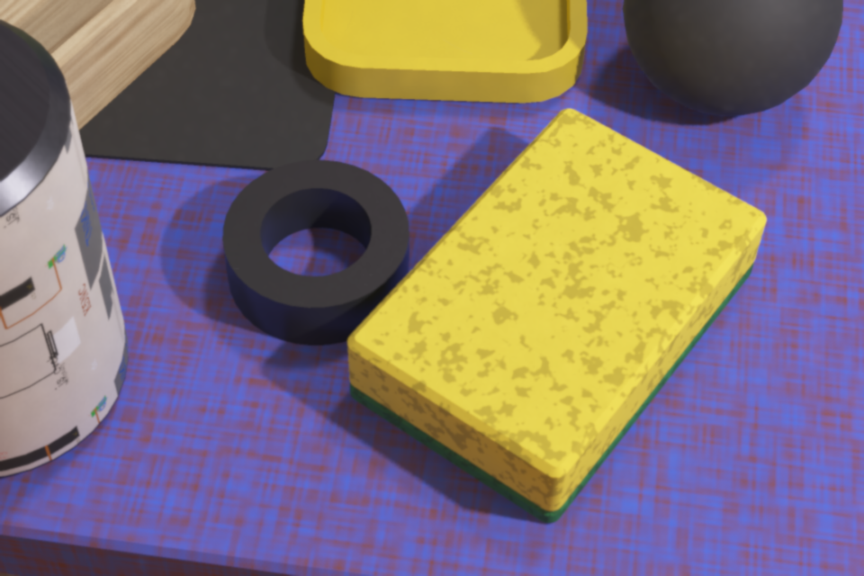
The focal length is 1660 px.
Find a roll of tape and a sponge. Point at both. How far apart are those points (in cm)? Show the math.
Roll of tape: at (307, 208), depth ≈ 49.3 cm
Sponge: at (554, 311), depth ≈ 45.1 cm
Difference across the image ≈ 7.6 cm
Depth difference = 49.3 − 45.1 = 4.2 cm
Distance = √(difference across the image² + depth difference²) = √(7.6² + 4.2²) = 8.7 cm
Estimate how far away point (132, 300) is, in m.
0.48
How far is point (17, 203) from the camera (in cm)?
37.1
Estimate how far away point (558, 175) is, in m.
0.48
